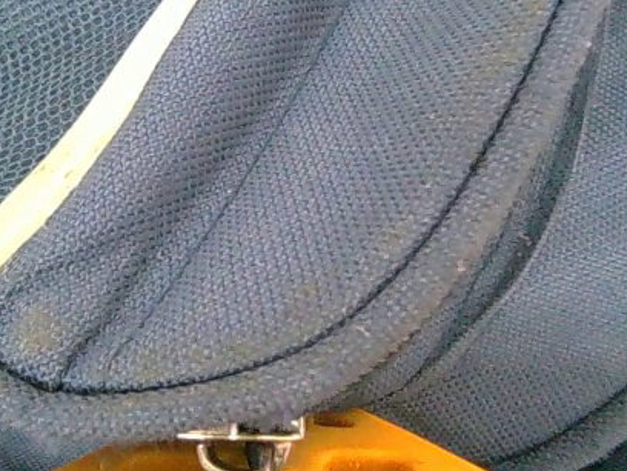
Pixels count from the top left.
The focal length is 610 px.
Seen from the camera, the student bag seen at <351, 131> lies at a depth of 7 centimeters.
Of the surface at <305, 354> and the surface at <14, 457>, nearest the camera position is the surface at <305, 354>.
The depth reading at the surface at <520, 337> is 11 centimeters.
